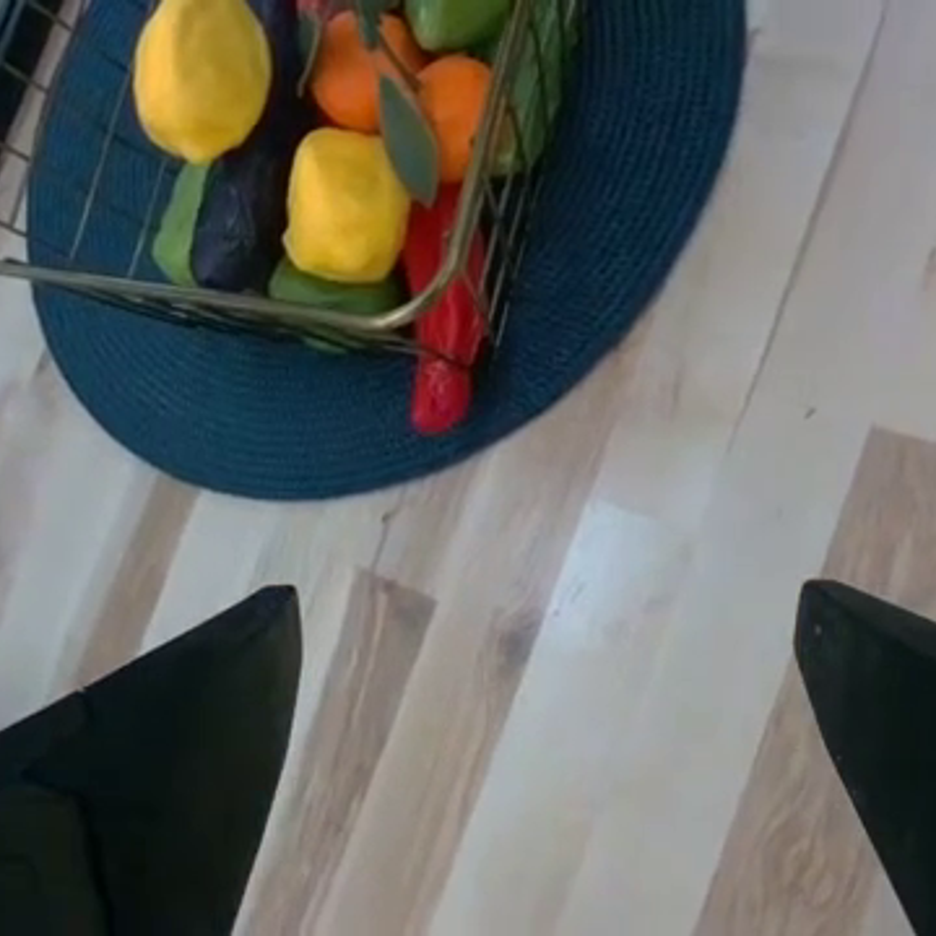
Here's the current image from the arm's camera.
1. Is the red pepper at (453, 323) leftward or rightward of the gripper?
Should be left.
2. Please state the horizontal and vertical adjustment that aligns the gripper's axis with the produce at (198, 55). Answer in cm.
The gripper should go 11.2 cm left and 9.7 cm up.
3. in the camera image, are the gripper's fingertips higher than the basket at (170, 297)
No.
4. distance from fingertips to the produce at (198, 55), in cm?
Looks like 29.0 cm.
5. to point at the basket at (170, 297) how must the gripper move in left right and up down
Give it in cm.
Slide 11.7 cm left and 1.4 cm up.
